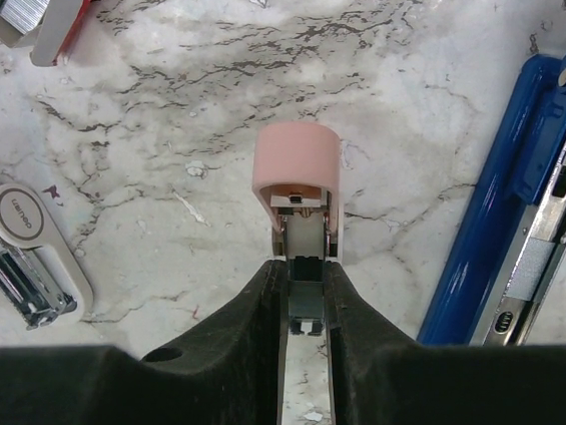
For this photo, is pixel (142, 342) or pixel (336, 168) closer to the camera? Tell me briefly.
The closer one is pixel (336, 168).
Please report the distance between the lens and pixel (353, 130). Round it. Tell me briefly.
Approximately 16 centimeters.
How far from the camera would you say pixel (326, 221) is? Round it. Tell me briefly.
Depth: 15 centimeters.
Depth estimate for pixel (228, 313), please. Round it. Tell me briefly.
Roughly 10 centimeters from the viewpoint.
